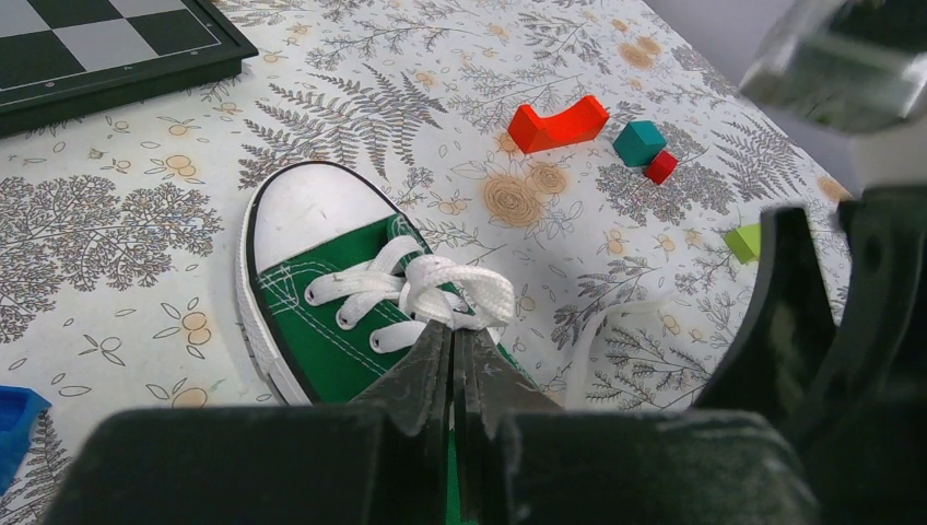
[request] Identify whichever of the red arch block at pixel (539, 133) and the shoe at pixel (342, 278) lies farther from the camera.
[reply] the red arch block
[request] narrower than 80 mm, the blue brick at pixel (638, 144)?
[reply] yes
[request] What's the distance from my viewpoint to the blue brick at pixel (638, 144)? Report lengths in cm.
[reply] 36.3 cm
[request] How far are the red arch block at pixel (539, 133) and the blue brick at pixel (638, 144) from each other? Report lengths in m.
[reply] 0.088 m
